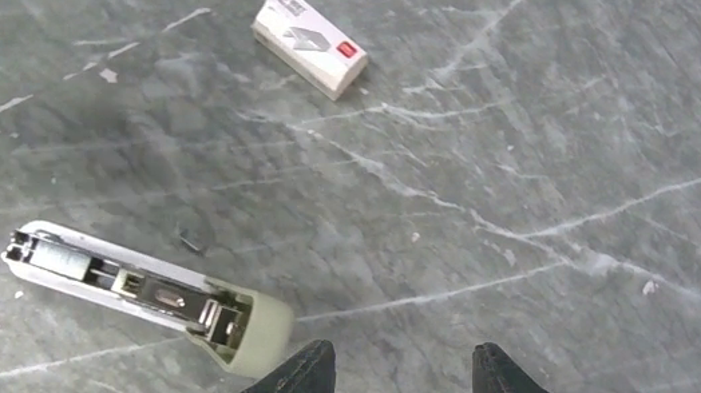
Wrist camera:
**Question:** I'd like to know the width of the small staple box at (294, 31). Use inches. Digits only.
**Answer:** 1.2

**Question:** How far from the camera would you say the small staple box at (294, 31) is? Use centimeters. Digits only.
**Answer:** 29.2

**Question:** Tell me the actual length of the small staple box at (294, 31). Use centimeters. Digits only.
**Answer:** 5.7

